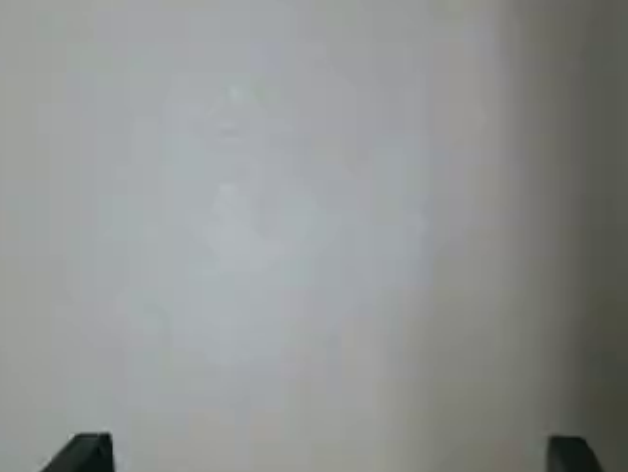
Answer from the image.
Q1. Range to point (48, 107)? Reply in plain English.
A1. The image puts point (48, 107) at a depth of 58.8 cm.

Q2. Distance between point (277, 316) and point (119, 230) please
Reply in plain English.
A2. The vector from point (277, 316) to point (119, 230) has a length of 14.5 cm.

Q3. Point (579, 386) is how far from the camera? Reply in plain English.
A3. Point (579, 386) has a depth from the camera of 60.1 cm.

Q4. What depth does the camera see point (251, 62) at? Reply in plain English.
A4. From the lens, point (251, 62) is about 55.8 cm away.

Q5. Measure how far point (90, 310) and point (48, 107) are from each other. Reply in plain English.
A5. The distance of point (90, 310) from point (48, 107) is about 16.9 cm.

Q6. What is the distance between the camera and point (277, 316)? Reply in plain English.
A6. Point (277, 316) lies at roughly 61.5 cm from the camera.

Q7. Guess how far point (401, 199) is from the lens. Reply in plain English.
A7. The range from the camera to point (401, 199) is 57.4 cm.

